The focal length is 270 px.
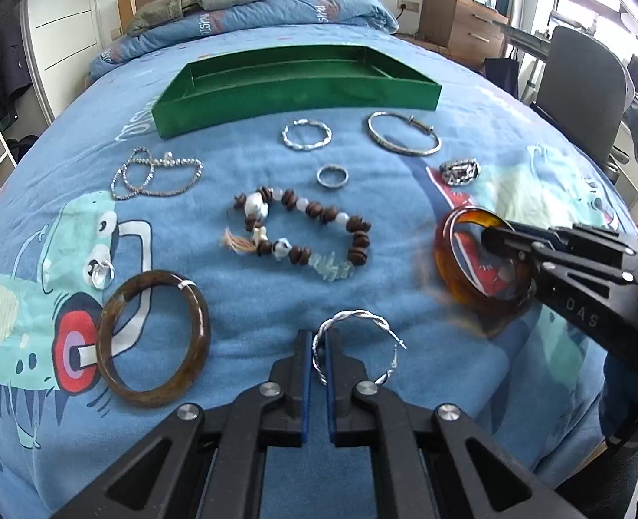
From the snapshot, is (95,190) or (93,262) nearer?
(93,262)

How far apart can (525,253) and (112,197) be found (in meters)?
0.301

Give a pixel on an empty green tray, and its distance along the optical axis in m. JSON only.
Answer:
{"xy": [296, 97], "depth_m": 0.215}

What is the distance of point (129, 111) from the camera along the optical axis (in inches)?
10.72

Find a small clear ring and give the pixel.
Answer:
(101,273)

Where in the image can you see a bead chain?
(158, 178)

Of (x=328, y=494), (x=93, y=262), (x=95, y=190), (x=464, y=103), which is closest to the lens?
(x=328, y=494)

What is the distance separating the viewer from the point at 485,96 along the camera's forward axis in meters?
0.342

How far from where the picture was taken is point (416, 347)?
0.116m

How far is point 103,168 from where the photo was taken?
0.191 metres

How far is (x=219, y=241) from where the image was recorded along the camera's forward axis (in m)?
0.148

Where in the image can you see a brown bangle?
(153,338)

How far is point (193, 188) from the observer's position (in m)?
0.171

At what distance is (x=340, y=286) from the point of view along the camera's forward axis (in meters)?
0.132

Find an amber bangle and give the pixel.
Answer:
(474, 269)

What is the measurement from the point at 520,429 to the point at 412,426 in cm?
10.0

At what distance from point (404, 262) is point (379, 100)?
19.0 centimetres

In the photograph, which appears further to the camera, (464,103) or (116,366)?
(464,103)

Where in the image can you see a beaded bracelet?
(305, 234)

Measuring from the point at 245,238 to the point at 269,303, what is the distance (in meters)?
0.042

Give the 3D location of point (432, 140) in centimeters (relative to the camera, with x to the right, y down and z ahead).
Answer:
(10.4, -11.0, 21.2)

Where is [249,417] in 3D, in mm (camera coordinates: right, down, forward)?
(-19, 42, 61)

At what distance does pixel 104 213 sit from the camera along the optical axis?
0.523ft
